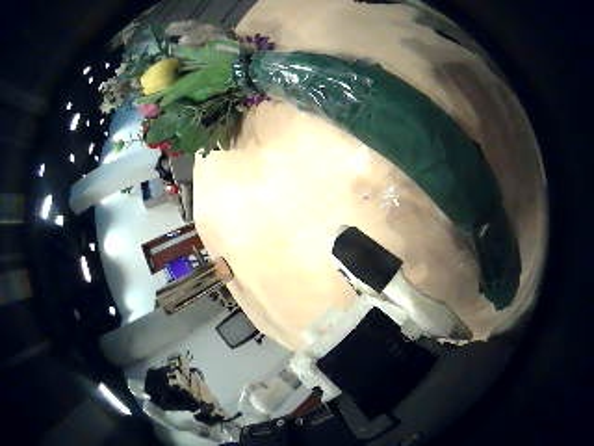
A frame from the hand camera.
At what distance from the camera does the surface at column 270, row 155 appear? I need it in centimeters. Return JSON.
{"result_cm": 15.3}
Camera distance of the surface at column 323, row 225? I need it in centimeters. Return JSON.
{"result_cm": 13.8}
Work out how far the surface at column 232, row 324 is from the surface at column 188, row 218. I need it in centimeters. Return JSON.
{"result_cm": 288.0}
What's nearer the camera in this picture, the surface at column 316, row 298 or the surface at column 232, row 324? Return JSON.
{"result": "surface at column 316, row 298"}
